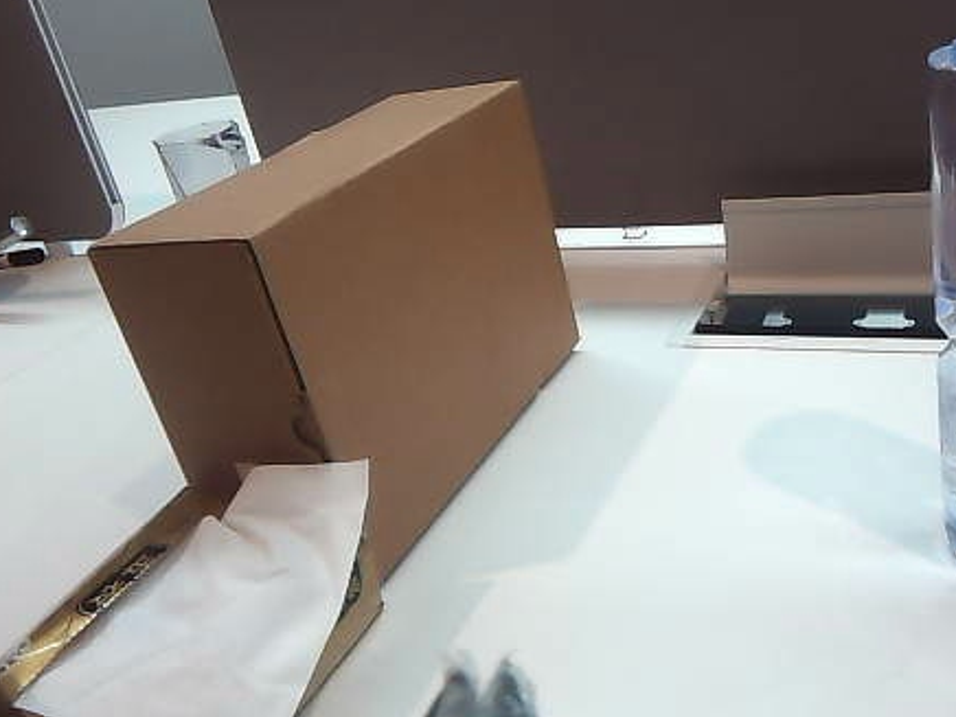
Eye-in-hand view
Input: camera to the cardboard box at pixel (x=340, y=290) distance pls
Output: 42.2 cm.
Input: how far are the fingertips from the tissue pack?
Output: 30.2 cm.
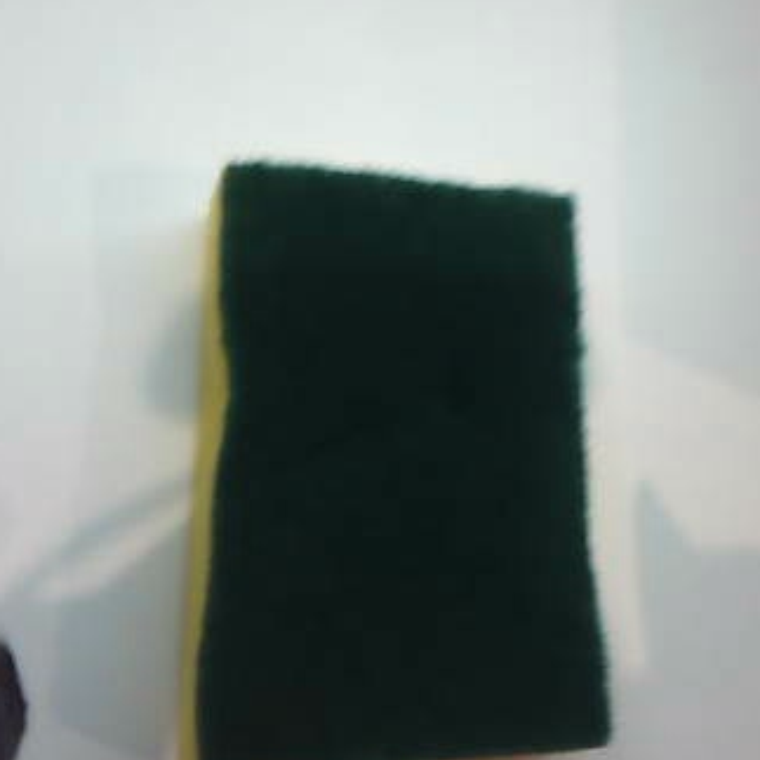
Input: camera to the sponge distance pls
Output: 18.6 cm.
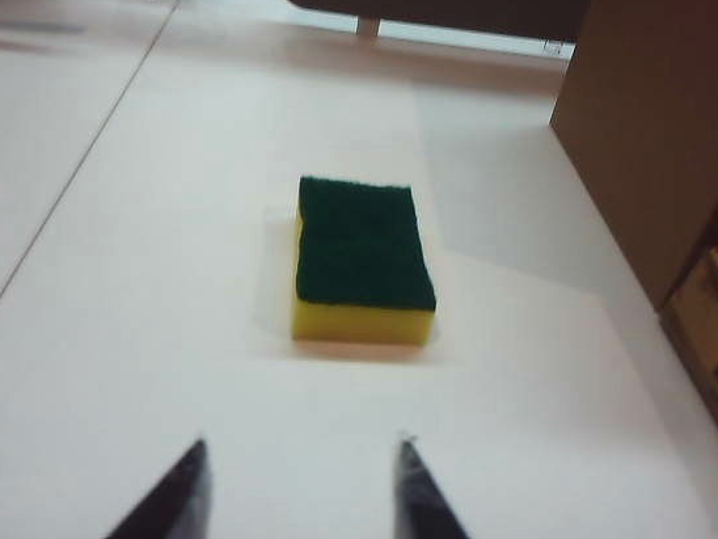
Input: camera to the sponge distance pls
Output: 30.8 cm.
